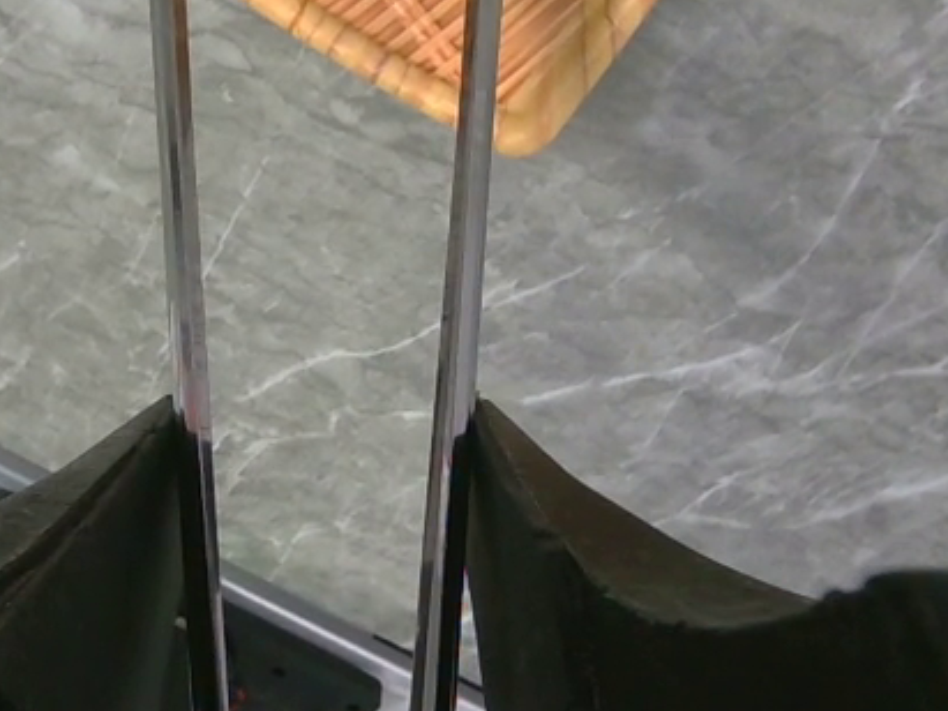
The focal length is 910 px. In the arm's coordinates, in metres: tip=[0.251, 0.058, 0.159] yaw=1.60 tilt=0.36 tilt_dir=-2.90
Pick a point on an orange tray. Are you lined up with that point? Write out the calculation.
Orange tray: at (617, 8)
Spot straight below the gripper: (382, 116)
Gap right in the picture ≈ 0.059 m
Gap up in the picture ≈ 0.041 m
Picture right, in the arm's axes = (cos(yaw), sin(yaw)) = (cos(1.60), sin(1.60)) = (-0.029, 1.000)
Picture up, in the arm's axes = (-sin(yaw), cos(yaw)) = (-1.000, -0.029)
Move = gap right × picture right + gap up × picture up = 0.059 × (-0.029, 1.000) + 0.041 × (-1.000, -0.029) = (-0.043, 0.058) m
Goal = tip + move = (0.251, 0.058) + (-0.043, 0.058) = (0.208, 0.116) m
Distance to move = √((-0.043)² + 0.058²) = 0.072 m
Lined up (within 0.02 m)? 0.072 ≥ 0.02, so no
